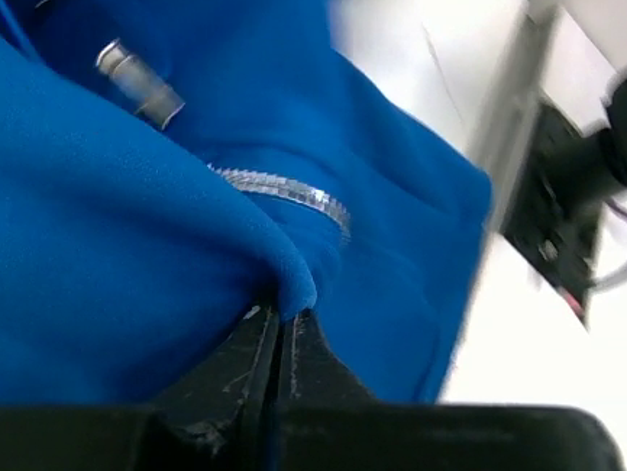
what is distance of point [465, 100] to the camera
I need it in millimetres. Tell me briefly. About 499 mm from the camera.
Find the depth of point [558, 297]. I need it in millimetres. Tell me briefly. About 459 mm from the camera.
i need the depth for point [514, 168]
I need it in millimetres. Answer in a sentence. Point [514, 168] sits about 489 mm away.
